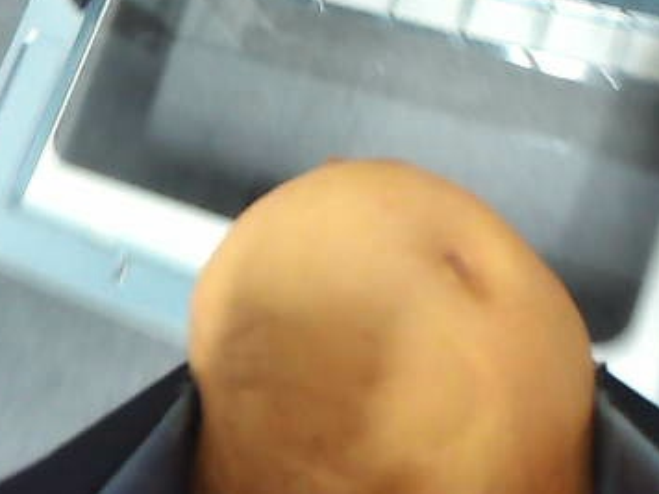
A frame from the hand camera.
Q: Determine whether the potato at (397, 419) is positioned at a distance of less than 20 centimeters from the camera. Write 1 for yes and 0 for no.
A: 1
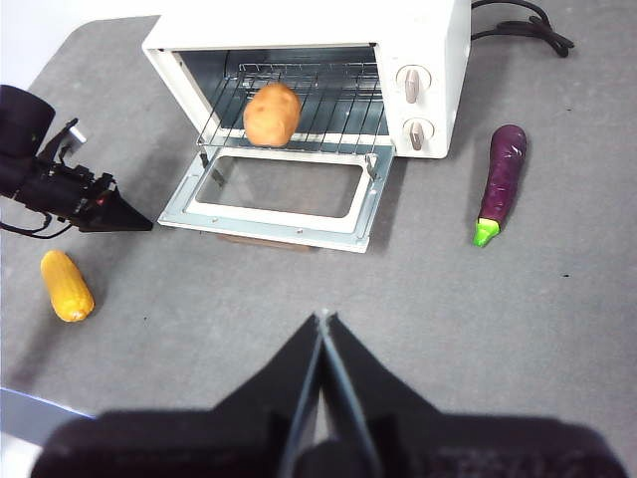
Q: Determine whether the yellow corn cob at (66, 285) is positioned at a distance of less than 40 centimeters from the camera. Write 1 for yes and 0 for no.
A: 0
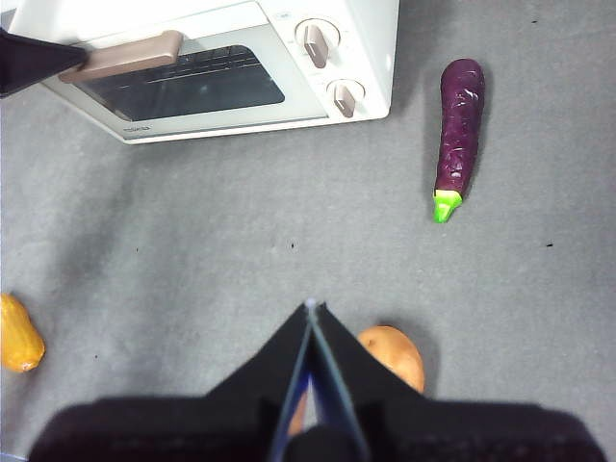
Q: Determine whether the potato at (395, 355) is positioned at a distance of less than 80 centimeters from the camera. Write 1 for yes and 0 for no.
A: 1
